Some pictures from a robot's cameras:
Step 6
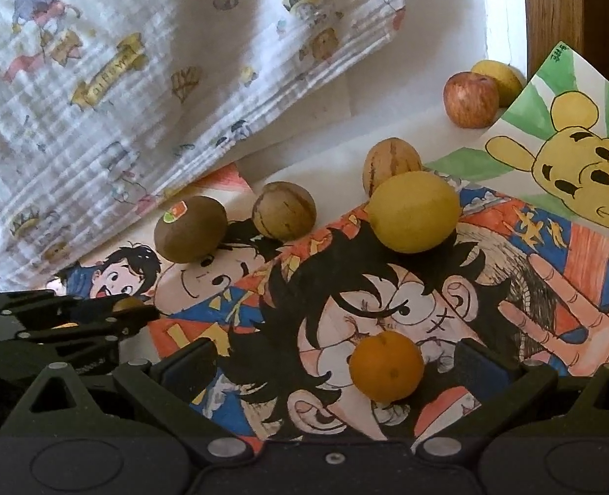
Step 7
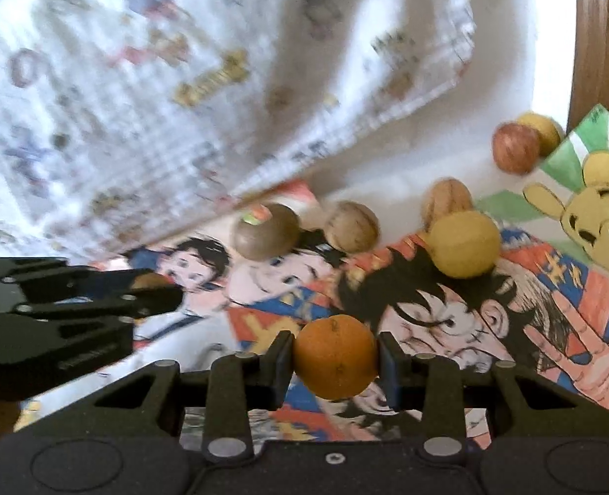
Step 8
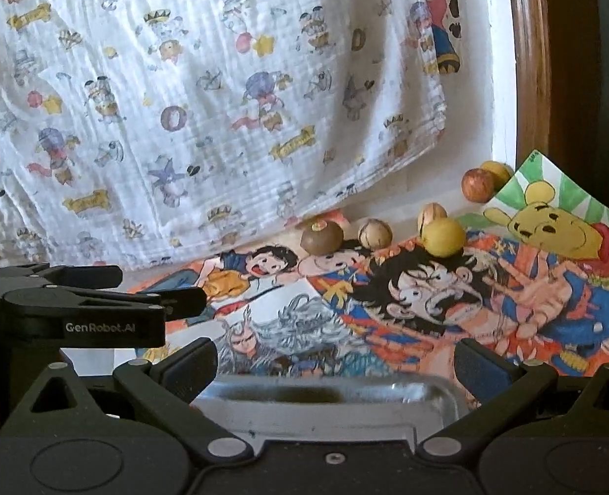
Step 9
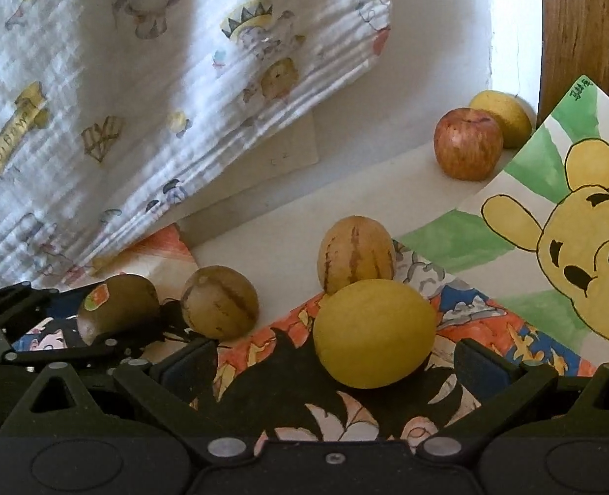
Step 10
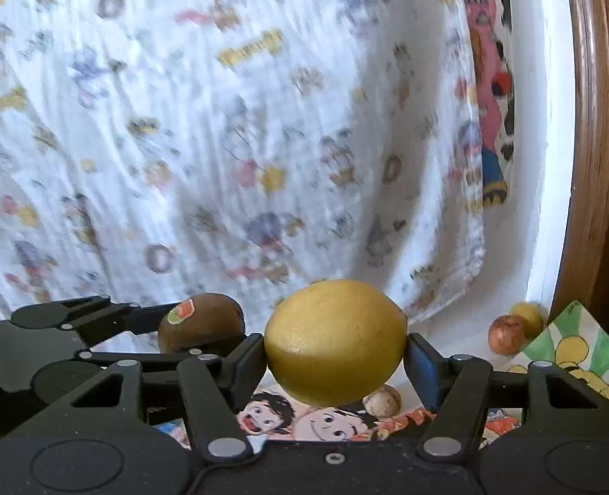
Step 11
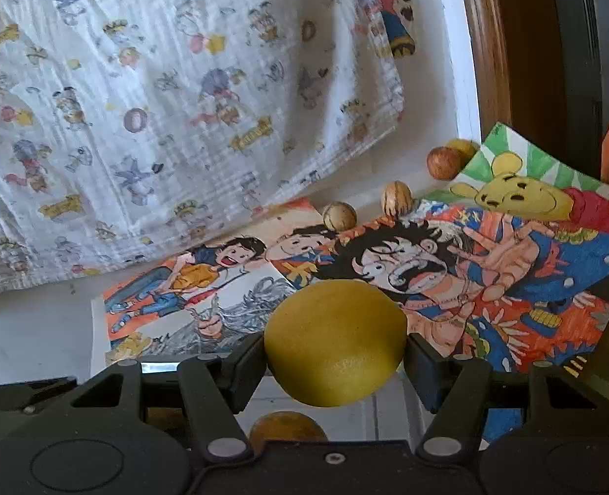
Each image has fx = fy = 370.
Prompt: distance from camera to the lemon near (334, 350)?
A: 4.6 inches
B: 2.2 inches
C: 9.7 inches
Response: A

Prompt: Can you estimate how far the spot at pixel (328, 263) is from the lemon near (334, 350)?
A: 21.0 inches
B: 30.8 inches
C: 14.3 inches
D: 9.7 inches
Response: C

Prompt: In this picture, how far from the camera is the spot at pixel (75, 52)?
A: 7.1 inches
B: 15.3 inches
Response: B

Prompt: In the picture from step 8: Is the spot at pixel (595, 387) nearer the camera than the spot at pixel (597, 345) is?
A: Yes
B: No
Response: A

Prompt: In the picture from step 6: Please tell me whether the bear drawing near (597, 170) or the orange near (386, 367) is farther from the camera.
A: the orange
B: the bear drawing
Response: B

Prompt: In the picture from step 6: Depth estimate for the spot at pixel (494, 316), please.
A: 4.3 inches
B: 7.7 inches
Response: B

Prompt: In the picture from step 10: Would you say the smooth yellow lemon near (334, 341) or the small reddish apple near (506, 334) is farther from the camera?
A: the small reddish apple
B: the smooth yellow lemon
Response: A

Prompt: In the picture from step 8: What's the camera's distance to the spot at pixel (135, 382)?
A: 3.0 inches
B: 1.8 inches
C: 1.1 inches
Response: A

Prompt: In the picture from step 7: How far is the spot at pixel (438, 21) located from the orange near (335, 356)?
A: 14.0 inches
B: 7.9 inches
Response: A

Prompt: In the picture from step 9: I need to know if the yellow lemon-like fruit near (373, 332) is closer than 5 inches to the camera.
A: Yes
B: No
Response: B

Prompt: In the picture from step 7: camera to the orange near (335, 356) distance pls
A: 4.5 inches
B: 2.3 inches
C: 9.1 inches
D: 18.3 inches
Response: A

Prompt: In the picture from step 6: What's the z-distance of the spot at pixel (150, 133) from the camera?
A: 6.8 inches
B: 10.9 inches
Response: B

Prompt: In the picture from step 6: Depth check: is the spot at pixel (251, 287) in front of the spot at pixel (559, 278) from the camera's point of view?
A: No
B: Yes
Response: A

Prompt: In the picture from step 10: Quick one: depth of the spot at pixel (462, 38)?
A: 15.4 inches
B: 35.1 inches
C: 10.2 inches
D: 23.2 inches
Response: A

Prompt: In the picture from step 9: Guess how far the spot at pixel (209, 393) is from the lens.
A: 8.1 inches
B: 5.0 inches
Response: A

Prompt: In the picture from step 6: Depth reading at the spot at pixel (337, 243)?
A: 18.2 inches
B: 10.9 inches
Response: B

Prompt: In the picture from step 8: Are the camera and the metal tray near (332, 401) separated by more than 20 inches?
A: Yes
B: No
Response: B

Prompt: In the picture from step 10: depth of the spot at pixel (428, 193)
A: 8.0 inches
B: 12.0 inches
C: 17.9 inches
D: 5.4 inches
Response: C

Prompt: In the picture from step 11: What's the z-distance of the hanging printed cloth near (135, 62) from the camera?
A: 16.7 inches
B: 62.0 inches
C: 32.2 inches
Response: A

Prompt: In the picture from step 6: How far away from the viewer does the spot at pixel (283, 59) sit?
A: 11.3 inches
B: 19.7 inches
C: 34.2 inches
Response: A

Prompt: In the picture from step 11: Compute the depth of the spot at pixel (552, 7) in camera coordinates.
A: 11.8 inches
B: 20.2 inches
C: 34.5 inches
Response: B

